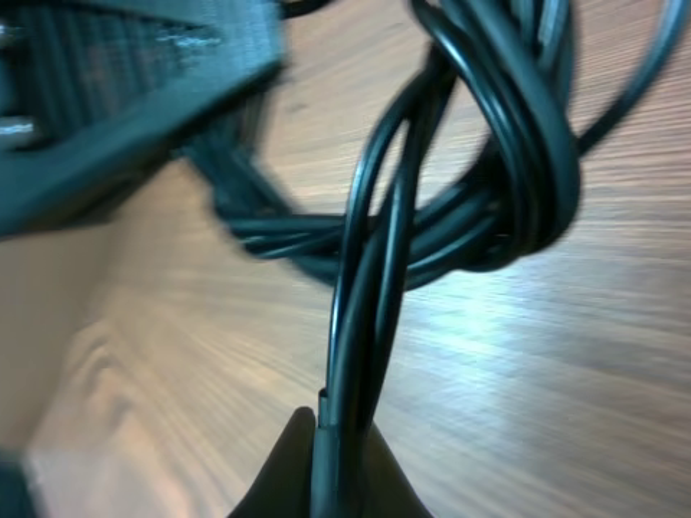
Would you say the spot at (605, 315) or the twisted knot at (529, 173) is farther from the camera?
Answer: spot at (605, 315)
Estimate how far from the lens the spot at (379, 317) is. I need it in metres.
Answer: 0.079
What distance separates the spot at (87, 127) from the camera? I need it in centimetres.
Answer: 10.1
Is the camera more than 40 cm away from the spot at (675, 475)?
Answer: no
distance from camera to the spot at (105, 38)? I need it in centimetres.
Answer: 10.3
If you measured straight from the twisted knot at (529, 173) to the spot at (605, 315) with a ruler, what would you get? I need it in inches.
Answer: 5.6
